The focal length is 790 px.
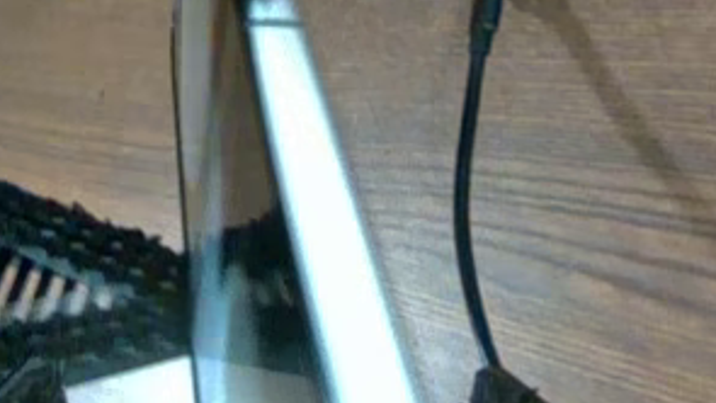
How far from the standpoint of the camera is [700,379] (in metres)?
0.233

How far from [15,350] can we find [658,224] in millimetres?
175

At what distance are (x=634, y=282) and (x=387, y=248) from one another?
8.4 centimetres

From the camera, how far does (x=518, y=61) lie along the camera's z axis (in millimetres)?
246

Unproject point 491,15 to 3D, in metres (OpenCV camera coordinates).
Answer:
(0.040, -0.056, 0.237)

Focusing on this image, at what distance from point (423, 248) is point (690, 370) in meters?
0.087

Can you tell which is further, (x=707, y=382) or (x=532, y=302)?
(x=532, y=302)

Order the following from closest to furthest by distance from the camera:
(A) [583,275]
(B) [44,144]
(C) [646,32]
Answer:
1. (C) [646,32]
2. (A) [583,275]
3. (B) [44,144]

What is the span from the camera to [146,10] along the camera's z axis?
1.122ft

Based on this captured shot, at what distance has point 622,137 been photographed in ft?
0.764

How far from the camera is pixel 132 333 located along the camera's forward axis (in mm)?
135

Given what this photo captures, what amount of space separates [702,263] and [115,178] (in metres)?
0.256

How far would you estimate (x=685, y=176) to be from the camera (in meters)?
0.225

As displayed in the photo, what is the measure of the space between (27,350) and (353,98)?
0.176 meters

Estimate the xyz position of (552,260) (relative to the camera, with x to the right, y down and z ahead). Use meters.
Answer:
(0.058, 0.017, 0.251)

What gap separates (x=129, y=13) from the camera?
0.349 m

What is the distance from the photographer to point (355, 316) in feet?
0.189

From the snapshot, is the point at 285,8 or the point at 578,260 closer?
the point at 285,8

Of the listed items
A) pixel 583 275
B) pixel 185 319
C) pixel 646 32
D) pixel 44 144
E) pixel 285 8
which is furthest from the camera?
pixel 44 144

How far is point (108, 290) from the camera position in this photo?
14.1 cm

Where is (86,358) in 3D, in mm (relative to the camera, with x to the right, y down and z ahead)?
(-45, 26, 130)

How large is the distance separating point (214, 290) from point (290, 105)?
4.4cm

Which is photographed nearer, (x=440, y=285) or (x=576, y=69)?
(x=576, y=69)
